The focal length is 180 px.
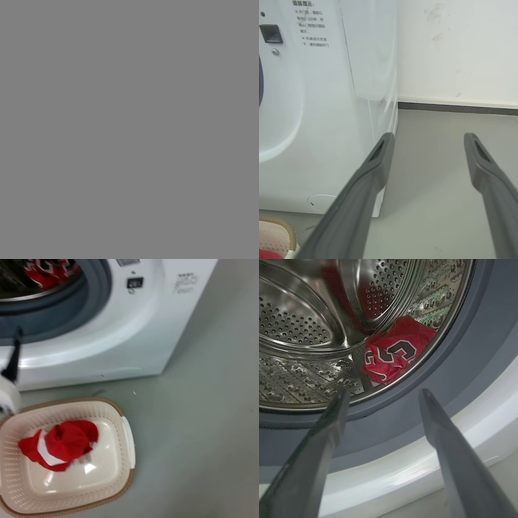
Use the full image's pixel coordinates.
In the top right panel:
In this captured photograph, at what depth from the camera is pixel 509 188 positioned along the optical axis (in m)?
0.06

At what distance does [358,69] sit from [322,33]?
6.9 cm

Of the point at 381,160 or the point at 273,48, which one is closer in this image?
the point at 381,160

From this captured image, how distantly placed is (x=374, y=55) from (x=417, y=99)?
1.940 feet

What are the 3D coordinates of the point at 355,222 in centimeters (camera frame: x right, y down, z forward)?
(-1.1, 3.3, 6.7)

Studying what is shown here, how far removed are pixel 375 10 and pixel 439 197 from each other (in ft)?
1.73

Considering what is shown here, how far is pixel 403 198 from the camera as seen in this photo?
0.57 meters

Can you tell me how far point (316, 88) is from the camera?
10.41 inches

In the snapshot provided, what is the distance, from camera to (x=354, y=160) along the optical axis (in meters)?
0.35

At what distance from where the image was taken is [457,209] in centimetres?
51.4

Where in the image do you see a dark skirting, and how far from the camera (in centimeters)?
(461,107), 89.5 centimeters

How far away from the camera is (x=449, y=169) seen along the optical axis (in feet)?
2.07

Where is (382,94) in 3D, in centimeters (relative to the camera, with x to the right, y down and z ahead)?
(-1.3, -8.9, 46.3)

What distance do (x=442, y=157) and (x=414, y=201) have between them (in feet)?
0.72

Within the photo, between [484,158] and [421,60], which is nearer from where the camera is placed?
[484,158]

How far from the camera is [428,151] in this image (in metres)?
0.72

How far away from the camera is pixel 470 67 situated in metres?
0.77
